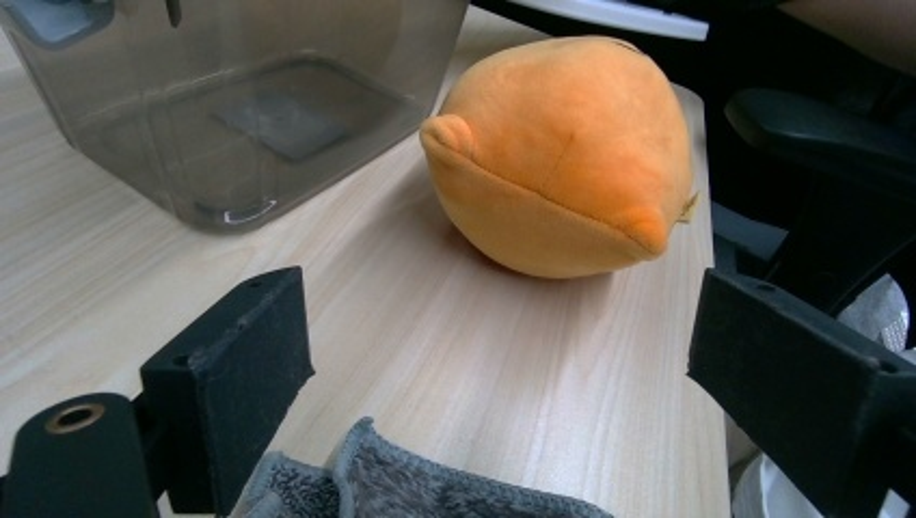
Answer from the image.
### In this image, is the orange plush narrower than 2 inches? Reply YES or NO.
NO

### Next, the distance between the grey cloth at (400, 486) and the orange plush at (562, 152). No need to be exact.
The orange plush lies at a distance from the grey cloth of about 5 inches.

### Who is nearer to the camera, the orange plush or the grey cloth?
Out of the orange plush and the grey cloth, closest to the camera is the grey cloth.

